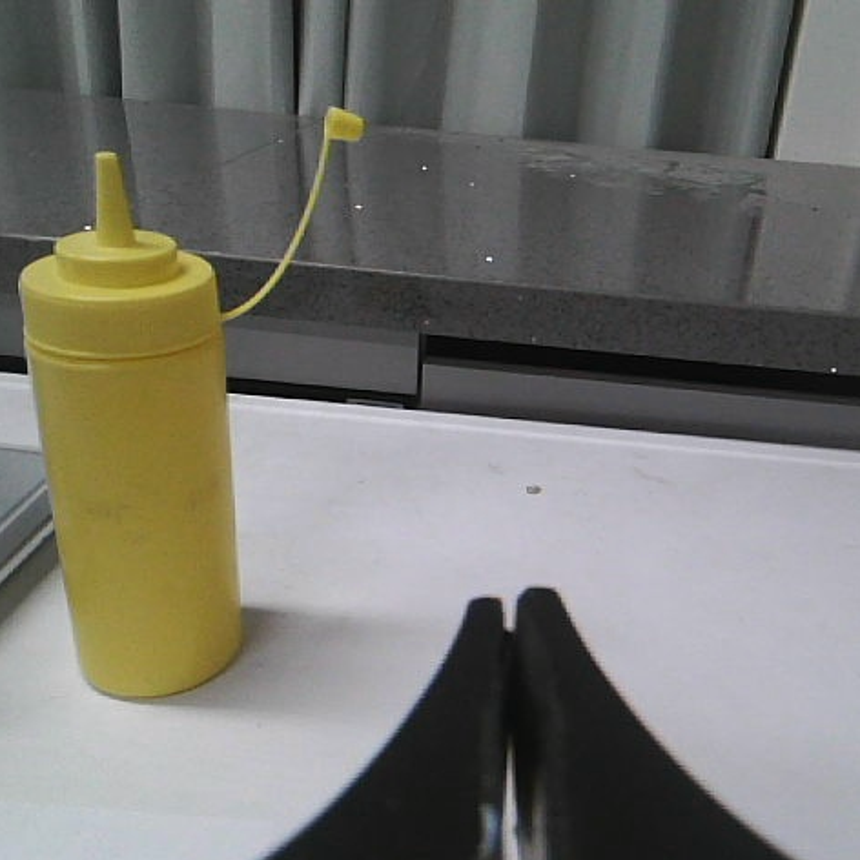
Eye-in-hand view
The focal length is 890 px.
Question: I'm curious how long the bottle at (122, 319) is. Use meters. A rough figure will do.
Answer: 0.20m

